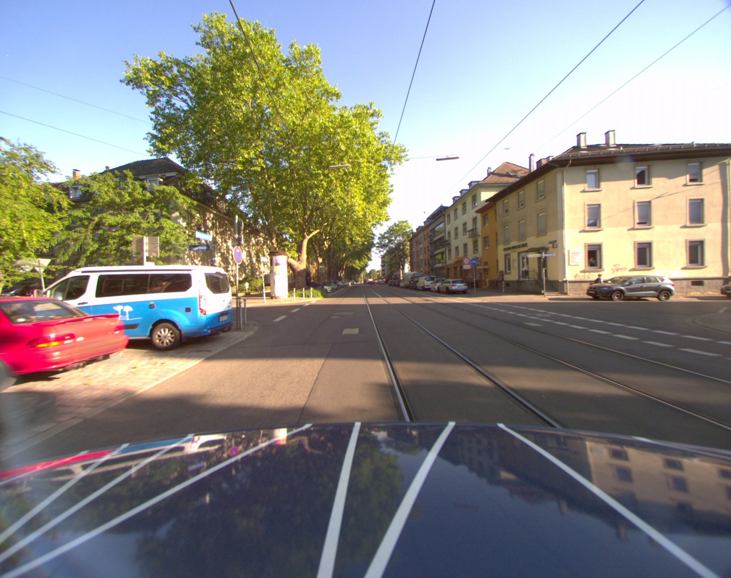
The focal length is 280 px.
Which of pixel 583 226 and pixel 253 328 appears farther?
pixel 583 226

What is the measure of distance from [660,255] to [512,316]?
18.0m

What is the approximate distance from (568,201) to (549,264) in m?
4.82

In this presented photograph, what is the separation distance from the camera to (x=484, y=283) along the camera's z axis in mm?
35907

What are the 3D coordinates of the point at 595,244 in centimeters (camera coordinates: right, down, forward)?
(1695, -332, 2100)

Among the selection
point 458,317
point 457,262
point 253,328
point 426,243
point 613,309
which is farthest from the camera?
point 426,243

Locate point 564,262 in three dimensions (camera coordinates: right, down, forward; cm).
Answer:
(1492, -201, 2128)

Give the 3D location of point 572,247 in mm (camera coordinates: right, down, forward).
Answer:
(15425, -3073, 21184)

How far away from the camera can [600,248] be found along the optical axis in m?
21.1

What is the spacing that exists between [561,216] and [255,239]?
41184 millimetres

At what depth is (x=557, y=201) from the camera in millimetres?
21171

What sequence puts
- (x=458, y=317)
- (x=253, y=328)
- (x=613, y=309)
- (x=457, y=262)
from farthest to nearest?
1. (x=457, y=262)
2. (x=613, y=309)
3. (x=458, y=317)
4. (x=253, y=328)

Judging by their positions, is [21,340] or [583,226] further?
[583,226]

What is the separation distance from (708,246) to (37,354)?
3394cm

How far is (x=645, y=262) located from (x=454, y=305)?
53.2 ft

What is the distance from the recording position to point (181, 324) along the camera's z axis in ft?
21.4

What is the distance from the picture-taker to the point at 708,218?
20.4 meters

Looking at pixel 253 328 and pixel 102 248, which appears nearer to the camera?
pixel 253 328

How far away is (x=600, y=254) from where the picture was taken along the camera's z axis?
69.5ft

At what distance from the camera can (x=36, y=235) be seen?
1086cm

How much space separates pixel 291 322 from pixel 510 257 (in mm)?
24766

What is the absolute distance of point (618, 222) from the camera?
20854 mm

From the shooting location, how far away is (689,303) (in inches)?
621
